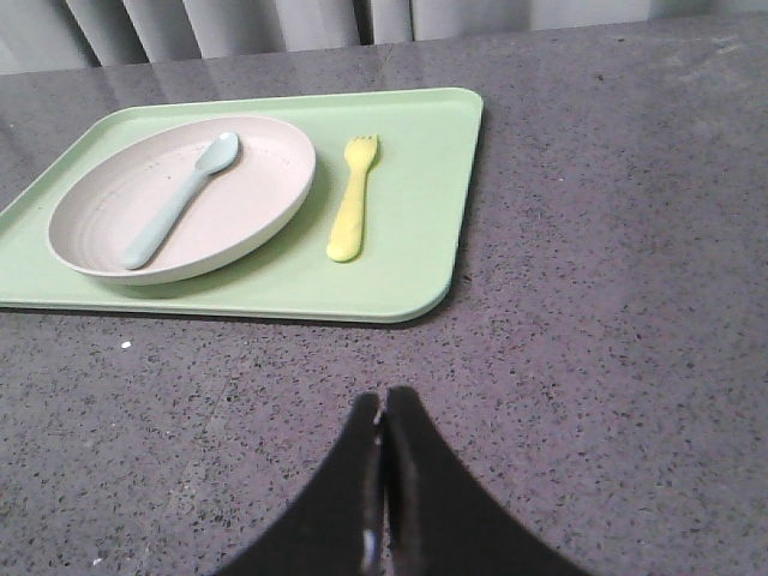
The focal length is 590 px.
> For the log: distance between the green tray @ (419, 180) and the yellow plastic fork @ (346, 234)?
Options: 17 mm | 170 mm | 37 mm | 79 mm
79 mm
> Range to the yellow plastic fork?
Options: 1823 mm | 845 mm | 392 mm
392 mm
